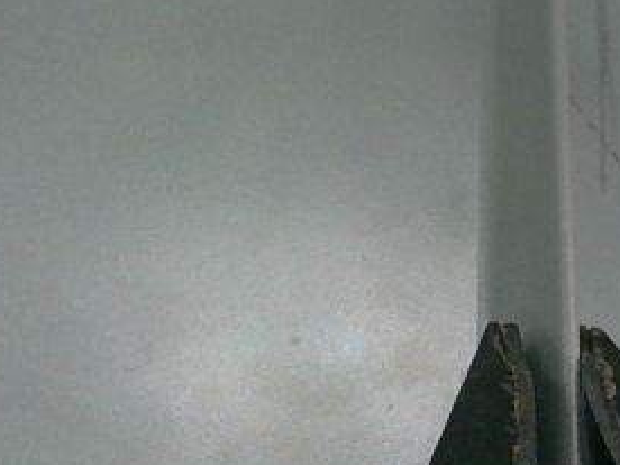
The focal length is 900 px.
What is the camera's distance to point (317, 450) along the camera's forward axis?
0.106 metres

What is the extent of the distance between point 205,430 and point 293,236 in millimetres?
26

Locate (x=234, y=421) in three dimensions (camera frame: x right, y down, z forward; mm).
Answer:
(-8, 22, 109)

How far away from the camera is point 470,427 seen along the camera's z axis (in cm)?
7.9

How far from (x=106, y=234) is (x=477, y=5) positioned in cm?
6.0

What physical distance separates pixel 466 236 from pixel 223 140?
3.5cm

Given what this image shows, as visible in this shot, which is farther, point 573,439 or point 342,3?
point 342,3

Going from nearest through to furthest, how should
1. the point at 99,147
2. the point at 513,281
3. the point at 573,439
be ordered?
the point at 573,439 → the point at 513,281 → the point at 99,147

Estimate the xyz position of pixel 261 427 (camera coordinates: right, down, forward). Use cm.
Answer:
(-0.5, 2.2, 10.8)

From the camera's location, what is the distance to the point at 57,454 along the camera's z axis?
11.0 centimetres

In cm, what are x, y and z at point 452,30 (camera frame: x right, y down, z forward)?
(2.0, -2.9, 12.6)

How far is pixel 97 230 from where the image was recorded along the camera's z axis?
121 mm

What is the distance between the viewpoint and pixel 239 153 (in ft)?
0.404

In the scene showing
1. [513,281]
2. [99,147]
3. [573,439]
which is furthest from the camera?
[99,147]

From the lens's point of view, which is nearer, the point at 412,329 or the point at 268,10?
the point at 412,329

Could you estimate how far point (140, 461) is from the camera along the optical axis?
109 mm

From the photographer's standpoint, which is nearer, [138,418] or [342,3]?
[138,418]

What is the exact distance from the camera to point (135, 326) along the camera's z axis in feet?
0.378

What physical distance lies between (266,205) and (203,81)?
0.071 ft

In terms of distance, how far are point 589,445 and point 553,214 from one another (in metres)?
0.024

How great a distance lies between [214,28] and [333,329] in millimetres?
49

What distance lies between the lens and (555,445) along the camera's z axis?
8.5 centimetres

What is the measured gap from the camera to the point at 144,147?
125mm
